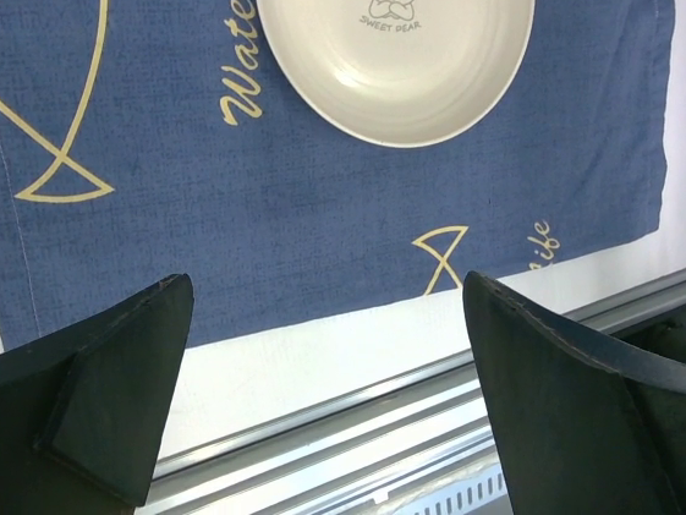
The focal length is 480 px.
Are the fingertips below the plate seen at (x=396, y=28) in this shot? Yes.
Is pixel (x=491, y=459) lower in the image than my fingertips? Yes.
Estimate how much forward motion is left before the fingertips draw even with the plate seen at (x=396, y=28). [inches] 8.9 inches.
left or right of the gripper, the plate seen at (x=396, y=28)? Right.
